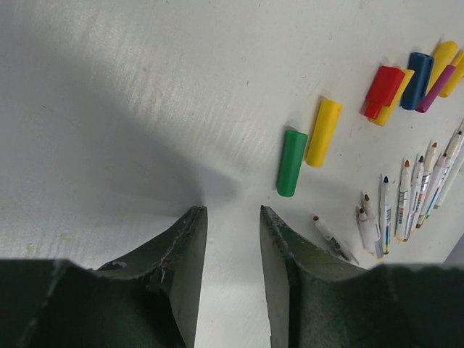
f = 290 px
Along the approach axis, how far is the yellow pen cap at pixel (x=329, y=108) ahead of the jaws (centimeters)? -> It's 5 centimeters.
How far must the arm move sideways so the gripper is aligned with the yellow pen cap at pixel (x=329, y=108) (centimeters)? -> Close to 6 centimeters to the right.
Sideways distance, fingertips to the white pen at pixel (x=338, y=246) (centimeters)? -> Best guess: 9 centimeters to the right.
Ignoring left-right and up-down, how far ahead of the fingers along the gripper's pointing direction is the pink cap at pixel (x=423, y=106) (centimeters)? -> 11 centimeters forward.
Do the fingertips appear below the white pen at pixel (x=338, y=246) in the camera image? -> No.
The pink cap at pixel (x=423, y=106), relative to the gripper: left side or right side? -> Should be right.
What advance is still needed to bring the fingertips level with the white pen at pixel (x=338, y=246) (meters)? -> Still 0.03 meters.
